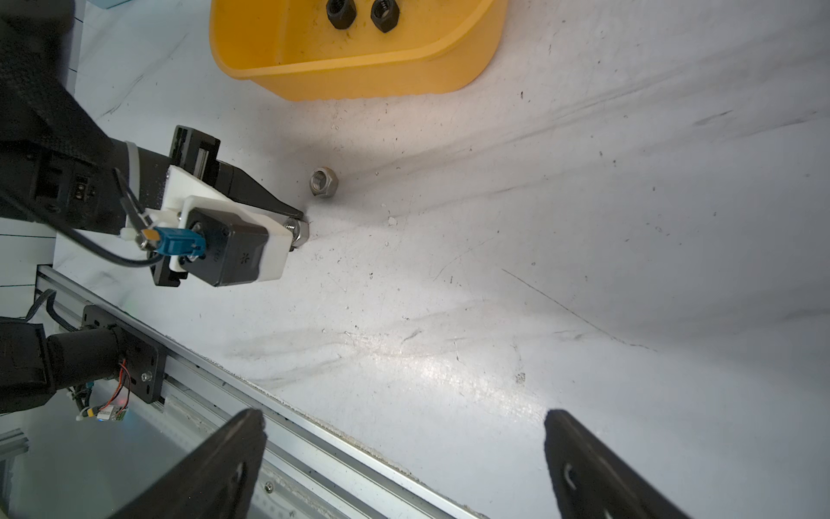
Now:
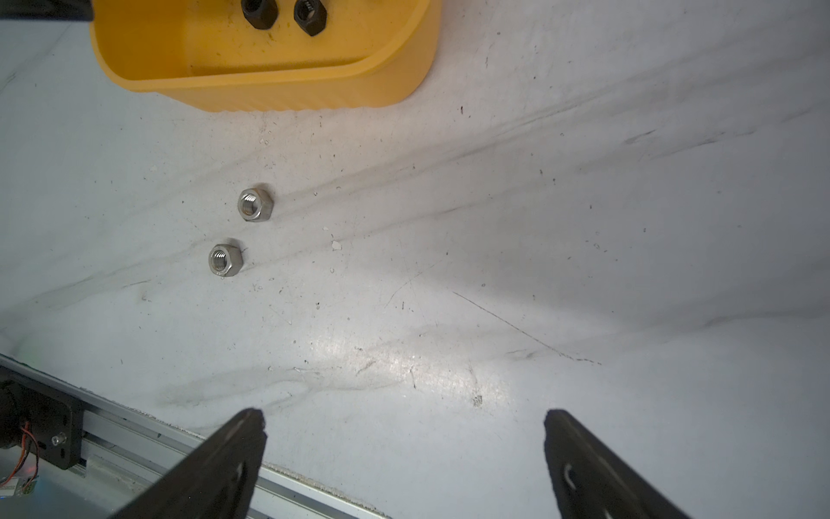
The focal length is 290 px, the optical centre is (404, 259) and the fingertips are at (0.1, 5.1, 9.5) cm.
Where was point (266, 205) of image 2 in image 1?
[332, 183]
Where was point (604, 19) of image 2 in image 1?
[678, 1]
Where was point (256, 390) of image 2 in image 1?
[310, 350]
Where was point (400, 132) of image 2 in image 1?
[460, 117]
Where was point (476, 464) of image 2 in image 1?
[514, 441]
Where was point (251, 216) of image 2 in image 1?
[319, 192]
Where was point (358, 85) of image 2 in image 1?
[424, 69]
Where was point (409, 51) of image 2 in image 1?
[476, 34]
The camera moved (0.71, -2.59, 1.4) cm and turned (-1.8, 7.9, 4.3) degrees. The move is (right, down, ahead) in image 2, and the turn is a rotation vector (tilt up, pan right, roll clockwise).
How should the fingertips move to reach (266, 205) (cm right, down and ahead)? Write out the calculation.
In image 1: (332, 183)
Lens distortion: small
Without the rotation = (332, 183) rotated by (1.8, -7.9, -4.3) degrees = (281, 177)
Parallax in y = 177 - 205 = -28 px
Pixels from centre = 177 - 259 = -82 px
Depth = (focal length * move down - pixels from centre * move ahead) / parallax = (290 * (-2.59) - (-82) * 1.4) / (-28) = (-751.1 - (-114.8)) / (-28) = -636.3 / (-28) = 22.7 cm
Right of the camera: about -10.8 cm
Down from the camera: about -4.0 cm
Offset = (right, down, depth) - fingertips = (-10.8, -4.0, 22.7) - (0.1, 5.1, 9.5) = (-10.9, -9.1, 13.2) cm
Between the fingers? no
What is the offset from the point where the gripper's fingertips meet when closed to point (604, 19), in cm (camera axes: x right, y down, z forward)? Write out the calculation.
In image 1: (678, 1)
Lens distortion: small
Without the rotation = (678, 1) rotated by (1.8, -7.9, -4.3) degrees = (599, -4)
Parallax in y = -4 - 19 = -23 px
Pixels from centre = -4 - 259 = -263 px
Depth = (focal length * move down - pixels from centre * move ahead) / parallax = (290 * (-2.59) - (-263) * 1.4) / (-23) = (-751.1 - (-368.2)) / (-23) = -382.9 / (-23) = 16.6 cm
Right of the camera: about 11.5 cm
Down from the camera: about -12.8 cm
Offset = (right, down, depth) - fingertips = (11.5, -12.8, 16.6) - (0.1, 5.1, 9.5) = (11.4, -17.9, 7.1) cm
Between the fingers? no
